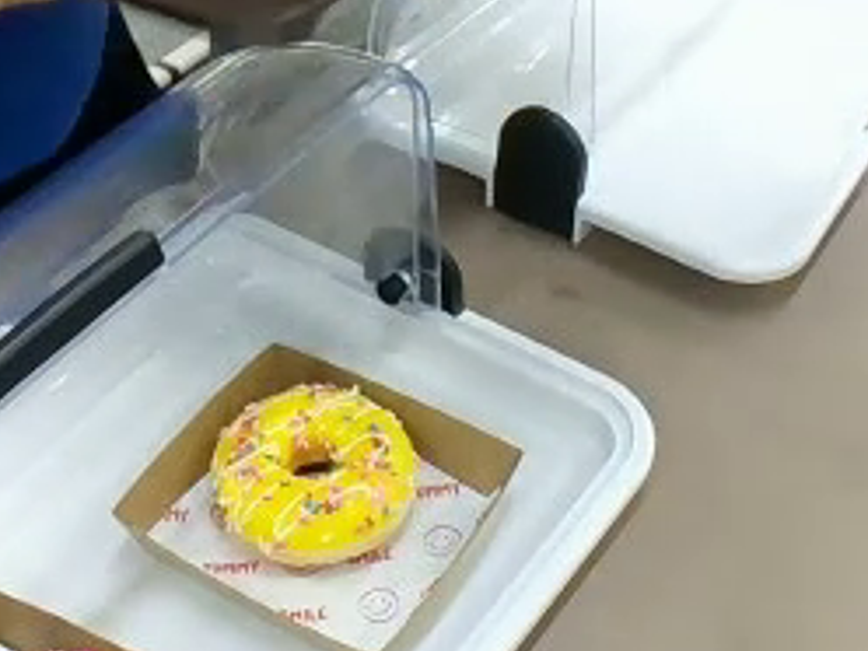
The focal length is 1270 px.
Before the grasp: does the yellow donut @ column 316, row 463 fit within a 19 cm grip aperture?
=> yes
What is the distance between the camera and the yellow donut @ column 316, row 463?
=> 58.3 cm
